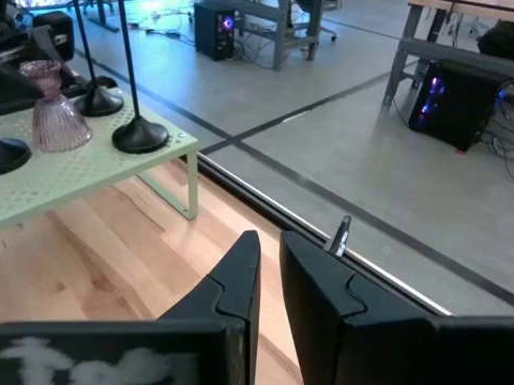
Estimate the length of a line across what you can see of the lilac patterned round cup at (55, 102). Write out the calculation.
Real size ≈ 10.2 cm
Edge pixels: (48, 60), (65, 150)
Size in the image = √((65 - 48)² + (150 - 60)²) = 92 px
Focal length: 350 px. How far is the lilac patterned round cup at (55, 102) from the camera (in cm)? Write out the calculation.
Depth = focal length · real size / size in the image = 350 · 10.2 / 92 = 38.8 cm
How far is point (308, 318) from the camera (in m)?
0.078
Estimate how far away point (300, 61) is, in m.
3.656
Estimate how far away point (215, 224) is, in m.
0.519
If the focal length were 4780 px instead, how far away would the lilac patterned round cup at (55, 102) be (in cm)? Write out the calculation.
Depth = focal length · real size / size in the image = 4780 · 10.2 / 92 = 530.0 cm
